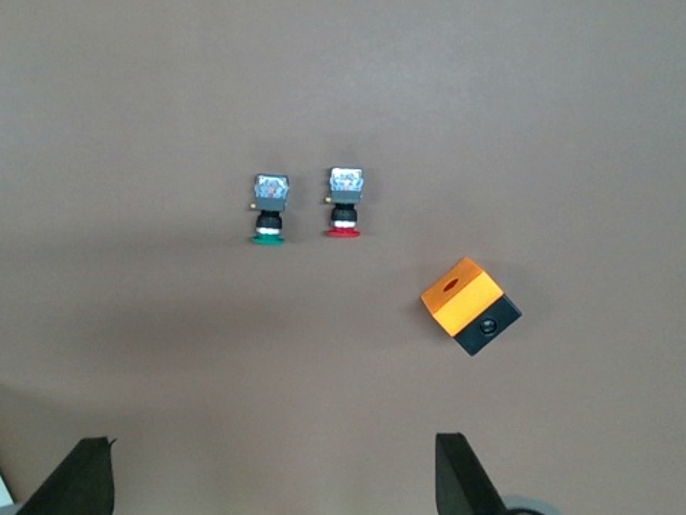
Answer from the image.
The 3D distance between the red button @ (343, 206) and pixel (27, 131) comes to 14.6 inches.
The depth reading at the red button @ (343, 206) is 24.3 inches.
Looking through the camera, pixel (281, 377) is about 26.8 inches away.
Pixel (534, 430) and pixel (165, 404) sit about 18.3 inches from each other.
